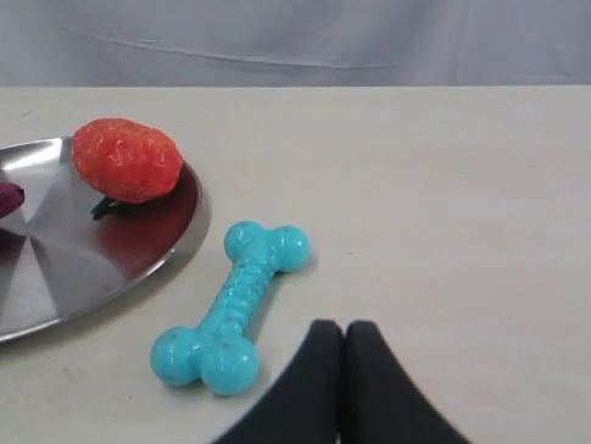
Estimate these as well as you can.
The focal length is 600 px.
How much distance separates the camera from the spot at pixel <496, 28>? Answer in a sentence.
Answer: The spot at pixel <496, 28> sits 104.3 centimeters from the camera.
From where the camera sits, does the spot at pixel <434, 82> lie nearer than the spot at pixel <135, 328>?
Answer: No
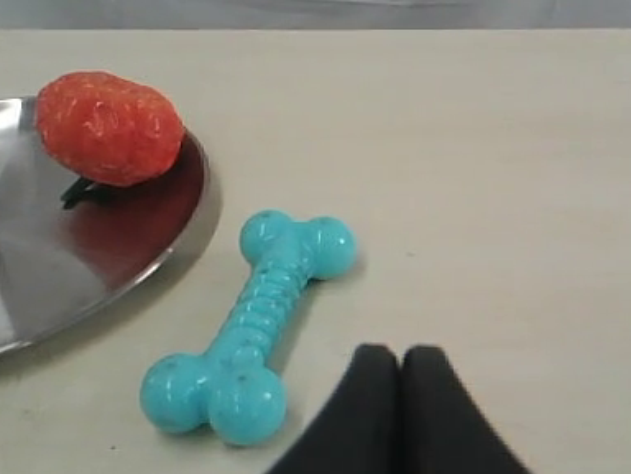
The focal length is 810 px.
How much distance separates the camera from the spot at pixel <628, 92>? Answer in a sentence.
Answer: The spot at pixel <628, 92> sits 56.8 centimeters from the camera.
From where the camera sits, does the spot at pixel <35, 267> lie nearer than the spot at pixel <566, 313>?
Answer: No
